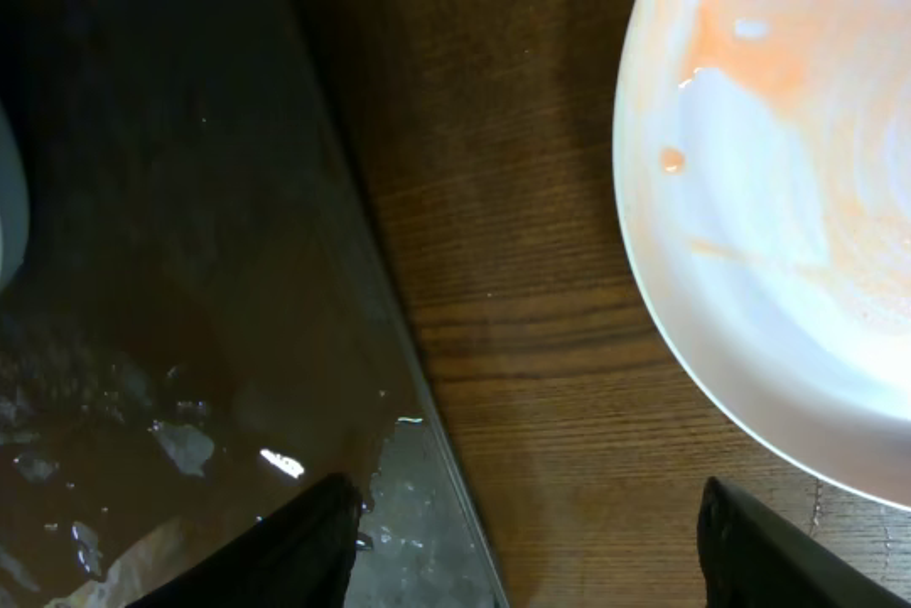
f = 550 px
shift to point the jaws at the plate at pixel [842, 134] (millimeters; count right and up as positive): 76, 54
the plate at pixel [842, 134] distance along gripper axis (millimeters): 64
